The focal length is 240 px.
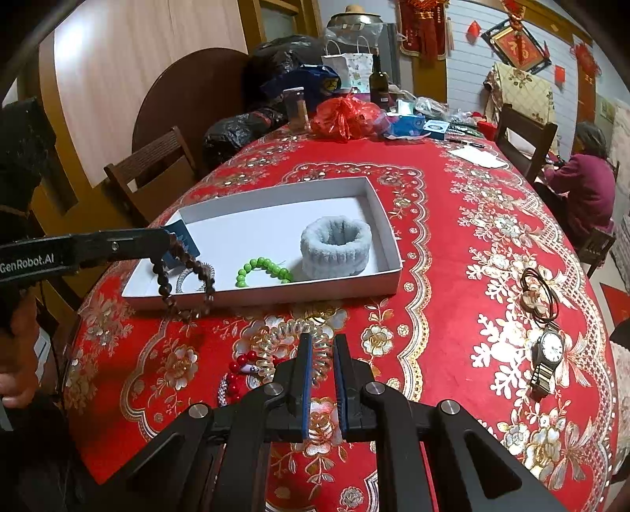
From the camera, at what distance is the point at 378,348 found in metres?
0.20

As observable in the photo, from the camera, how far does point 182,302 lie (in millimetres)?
240

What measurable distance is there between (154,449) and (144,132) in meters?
1.23

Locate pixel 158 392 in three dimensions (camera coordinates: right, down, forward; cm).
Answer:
(-15.8, 11.3, 18.7)

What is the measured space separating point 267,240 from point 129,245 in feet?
0.71

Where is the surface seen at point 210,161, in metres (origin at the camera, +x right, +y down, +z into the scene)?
(-0.437, -0.487, 0.851)

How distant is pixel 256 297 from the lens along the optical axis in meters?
0.23

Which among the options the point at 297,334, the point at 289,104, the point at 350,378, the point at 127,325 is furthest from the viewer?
the point at 289,104

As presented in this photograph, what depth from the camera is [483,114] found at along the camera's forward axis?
173.2 centimetres

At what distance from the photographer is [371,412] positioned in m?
0.07

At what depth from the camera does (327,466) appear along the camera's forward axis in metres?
0.14

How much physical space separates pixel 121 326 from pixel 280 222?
279 mm

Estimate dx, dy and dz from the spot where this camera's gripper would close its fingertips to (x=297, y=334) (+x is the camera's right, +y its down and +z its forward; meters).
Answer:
(-0.018, 0.014, 0.088)

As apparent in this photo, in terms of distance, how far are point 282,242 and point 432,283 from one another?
0.19m

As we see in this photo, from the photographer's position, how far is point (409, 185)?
38.6 centimetres

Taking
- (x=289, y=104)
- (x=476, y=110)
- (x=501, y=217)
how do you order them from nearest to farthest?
(x=501, y=217), (x=289, y=104), (x=476, y=110)

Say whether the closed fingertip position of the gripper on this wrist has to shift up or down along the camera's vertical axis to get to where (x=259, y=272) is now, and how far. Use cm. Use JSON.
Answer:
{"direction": "up", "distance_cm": 4.4}

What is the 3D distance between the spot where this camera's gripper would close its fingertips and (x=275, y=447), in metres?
0.10

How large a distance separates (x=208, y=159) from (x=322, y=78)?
55.7 centimetres

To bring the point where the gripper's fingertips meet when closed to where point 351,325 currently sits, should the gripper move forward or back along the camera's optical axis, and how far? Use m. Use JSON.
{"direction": "forward", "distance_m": 0.087}

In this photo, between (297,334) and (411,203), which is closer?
(297,334)

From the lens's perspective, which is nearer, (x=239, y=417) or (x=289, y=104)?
(x=239, y=417)

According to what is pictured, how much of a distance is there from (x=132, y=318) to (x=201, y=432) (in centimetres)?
29.8

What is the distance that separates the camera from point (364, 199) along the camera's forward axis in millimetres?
362

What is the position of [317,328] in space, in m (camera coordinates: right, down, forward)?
(0.001, 0.045, 0.220)

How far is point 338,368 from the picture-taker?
0.09 meters
